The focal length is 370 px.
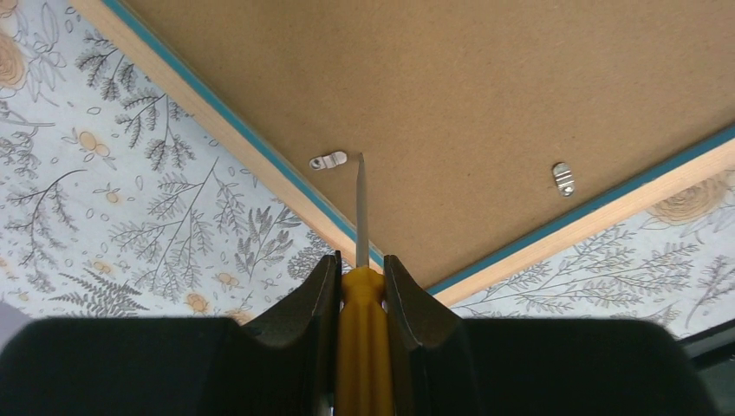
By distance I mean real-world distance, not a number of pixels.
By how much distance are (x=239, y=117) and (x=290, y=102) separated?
0.105ft

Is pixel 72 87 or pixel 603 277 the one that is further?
pixel 603 277

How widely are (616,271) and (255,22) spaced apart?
10.38 inches

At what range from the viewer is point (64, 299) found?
33.2 centimetres

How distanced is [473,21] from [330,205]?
127 millimetres

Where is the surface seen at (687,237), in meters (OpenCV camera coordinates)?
(0.194, 0.015, 0.224)

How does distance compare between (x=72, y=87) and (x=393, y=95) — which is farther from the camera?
(x=72, y=87)

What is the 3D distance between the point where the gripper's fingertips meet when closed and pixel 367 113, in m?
0.086

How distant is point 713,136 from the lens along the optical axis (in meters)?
0.181

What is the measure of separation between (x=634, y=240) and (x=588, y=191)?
0.188 feet

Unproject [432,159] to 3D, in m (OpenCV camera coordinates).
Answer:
(0.035, -0.029, 0.208)

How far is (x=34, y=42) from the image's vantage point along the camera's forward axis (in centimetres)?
21.0

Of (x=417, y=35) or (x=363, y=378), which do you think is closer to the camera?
(x=363, y=378)

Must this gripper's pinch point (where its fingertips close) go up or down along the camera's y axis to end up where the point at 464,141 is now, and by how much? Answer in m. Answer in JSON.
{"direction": "up", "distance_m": 0.056}

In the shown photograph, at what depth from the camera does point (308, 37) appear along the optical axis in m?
0.182

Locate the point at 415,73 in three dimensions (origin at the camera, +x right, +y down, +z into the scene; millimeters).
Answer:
(23, -69, 184)

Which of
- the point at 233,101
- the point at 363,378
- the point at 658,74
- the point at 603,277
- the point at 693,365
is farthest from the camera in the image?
the point at 693,365

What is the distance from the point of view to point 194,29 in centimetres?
18.7

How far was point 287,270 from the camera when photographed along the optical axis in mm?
280

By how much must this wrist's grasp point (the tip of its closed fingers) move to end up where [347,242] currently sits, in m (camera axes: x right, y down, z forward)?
(-0.011, 0.000, 0.085)

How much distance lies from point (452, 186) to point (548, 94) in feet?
0.223

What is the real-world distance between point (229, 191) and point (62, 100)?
0.369ft

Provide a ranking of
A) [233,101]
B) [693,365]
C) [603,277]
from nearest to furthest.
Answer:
[233,101] < [603,277] < [693,365]

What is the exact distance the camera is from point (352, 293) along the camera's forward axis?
11.0 centimetres

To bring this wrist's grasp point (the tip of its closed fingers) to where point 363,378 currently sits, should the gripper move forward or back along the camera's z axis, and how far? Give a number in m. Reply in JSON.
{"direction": "back", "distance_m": 0.061}

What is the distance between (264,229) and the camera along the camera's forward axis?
261mm

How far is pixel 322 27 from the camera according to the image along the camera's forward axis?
0.179m
